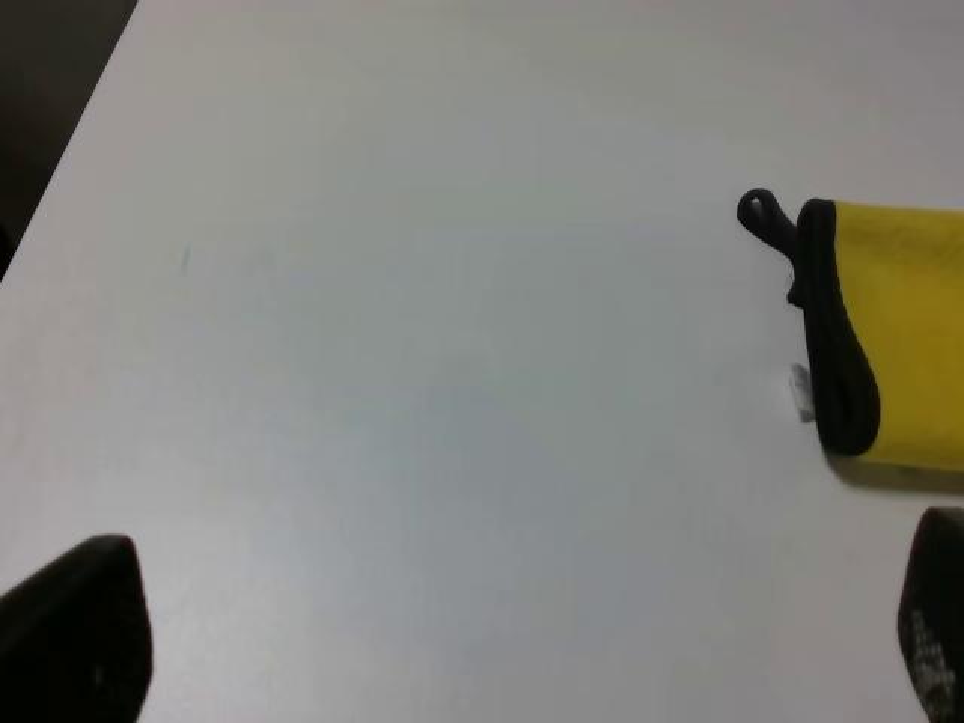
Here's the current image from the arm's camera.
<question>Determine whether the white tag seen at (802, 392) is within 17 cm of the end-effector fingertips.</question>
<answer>nope</answer>
